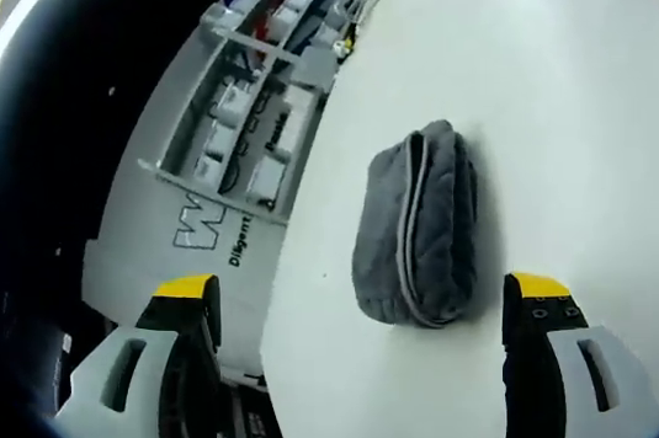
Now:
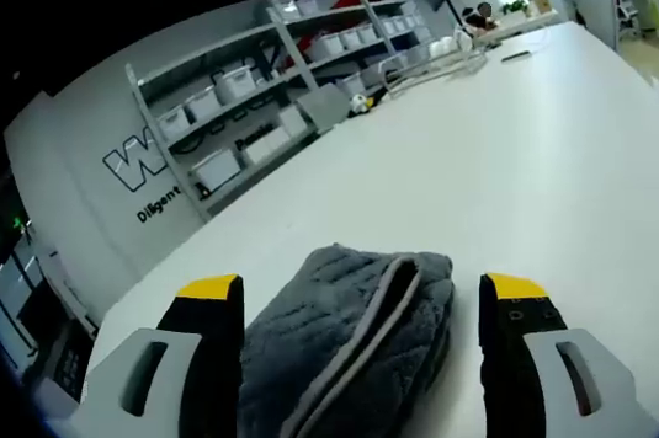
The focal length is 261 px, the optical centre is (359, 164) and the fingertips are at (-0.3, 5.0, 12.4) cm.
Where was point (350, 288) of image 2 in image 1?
[395, 168]
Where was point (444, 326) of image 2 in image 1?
[463, 160]
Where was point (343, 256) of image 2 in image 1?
[384, 156]
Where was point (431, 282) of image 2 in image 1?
[436, 138]
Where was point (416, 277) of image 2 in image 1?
[425, 140]
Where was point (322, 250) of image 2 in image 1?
[373, 160]
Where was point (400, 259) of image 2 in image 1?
[410, 136]
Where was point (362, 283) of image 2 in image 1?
[400, 162]
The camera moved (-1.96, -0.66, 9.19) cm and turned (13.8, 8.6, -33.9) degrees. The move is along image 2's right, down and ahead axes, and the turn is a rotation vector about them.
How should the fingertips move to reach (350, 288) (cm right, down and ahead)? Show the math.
Match in image 1: (395, 168)
Lens distortion: too large to triangulate
Estimated depth ~ 13.6 cm
Right of the camera ~ -0.5 cm
Down from the camera ~ 7.1 cm
Offset = (right, down, depth) - fingertips = (-0.5, 7.1, 13.6) - (-0.3, 5.0, 12.4) = (-0.2, 2.1, 1.2) cm
Would the fingertips close on that exact spot? no
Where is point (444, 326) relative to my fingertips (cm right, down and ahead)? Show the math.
Match in image 1: (463, 160)
Lens distortion: too large to triangulate
Estimated depth ~ 13.1 cm
Right of the camera ~ 5.2 cm
Down from the camera ~ 9.9 cm
Offset = (right, down, depth) - fingertips = (5.2, 9.9, 13.1) - (-0.3, 5.0, 12.4) = (5.5, 4.9, 0.7) cm
Would the fingertips close on that exact spot? no
